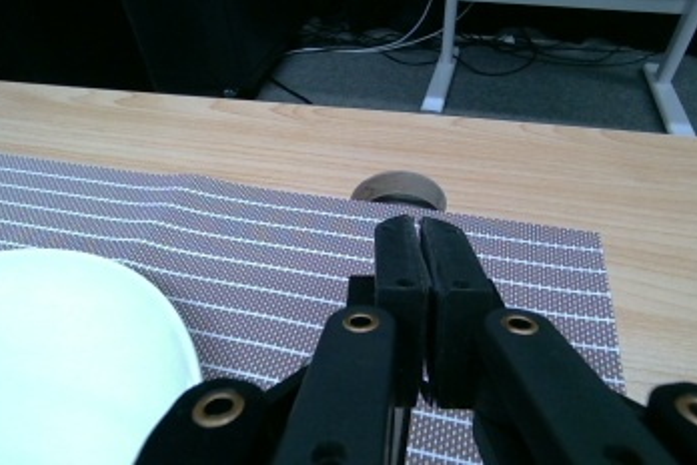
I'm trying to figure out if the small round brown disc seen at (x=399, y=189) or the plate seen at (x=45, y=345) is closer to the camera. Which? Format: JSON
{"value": "plate"}
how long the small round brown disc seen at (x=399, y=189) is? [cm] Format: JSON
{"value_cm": 4.5}
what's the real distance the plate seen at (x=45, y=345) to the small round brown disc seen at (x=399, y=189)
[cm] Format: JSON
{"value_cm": 17.3}
